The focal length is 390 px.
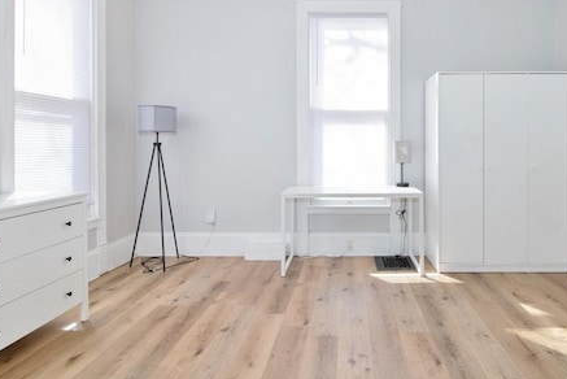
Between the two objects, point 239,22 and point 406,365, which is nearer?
point 406,365

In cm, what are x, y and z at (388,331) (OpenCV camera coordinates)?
(61, 81, 224)

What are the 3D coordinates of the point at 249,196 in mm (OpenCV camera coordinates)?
(-310, 61, 3902)

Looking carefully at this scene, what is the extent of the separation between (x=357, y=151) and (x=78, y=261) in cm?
242

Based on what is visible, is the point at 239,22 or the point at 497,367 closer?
the point at 497,367

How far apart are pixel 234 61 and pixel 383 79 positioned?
4.79 feet

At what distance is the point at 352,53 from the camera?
366 cm

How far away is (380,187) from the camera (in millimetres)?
3486

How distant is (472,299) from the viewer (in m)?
2.64

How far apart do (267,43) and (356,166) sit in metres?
1.47

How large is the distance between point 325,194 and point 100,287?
1.86 metres

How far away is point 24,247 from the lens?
2122 millimetres

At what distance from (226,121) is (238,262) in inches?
53.1

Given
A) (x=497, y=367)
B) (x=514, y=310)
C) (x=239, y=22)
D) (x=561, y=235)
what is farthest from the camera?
(x=239, y=22)

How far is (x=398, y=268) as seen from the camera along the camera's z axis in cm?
337

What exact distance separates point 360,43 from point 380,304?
2.42 m

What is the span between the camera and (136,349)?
87.7 inches

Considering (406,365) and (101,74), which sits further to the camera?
(101,74)

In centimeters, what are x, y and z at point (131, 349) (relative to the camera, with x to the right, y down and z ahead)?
(-77, 83, 223)

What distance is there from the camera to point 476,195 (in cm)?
309

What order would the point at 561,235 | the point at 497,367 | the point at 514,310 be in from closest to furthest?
the point at 497,367 < the point at 514,310 < the point at 561,235

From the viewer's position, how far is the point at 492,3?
3385 millimetres

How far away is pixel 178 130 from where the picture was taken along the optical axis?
12.8 ft
